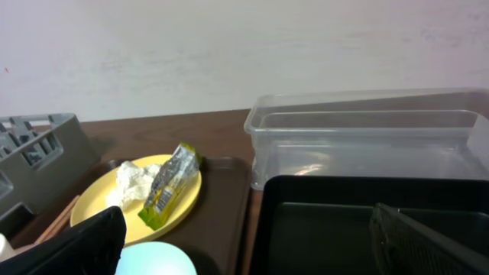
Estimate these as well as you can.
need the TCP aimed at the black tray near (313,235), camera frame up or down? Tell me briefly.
Move the hand down.
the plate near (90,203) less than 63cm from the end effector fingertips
Yes.
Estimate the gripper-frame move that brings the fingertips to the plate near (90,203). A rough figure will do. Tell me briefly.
It's 23cm left, 17cm down and 22cm forward in the gripper's frame.
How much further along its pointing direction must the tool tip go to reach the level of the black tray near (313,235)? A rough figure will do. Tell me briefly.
Estimated 14cm.
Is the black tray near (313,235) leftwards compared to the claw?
No.
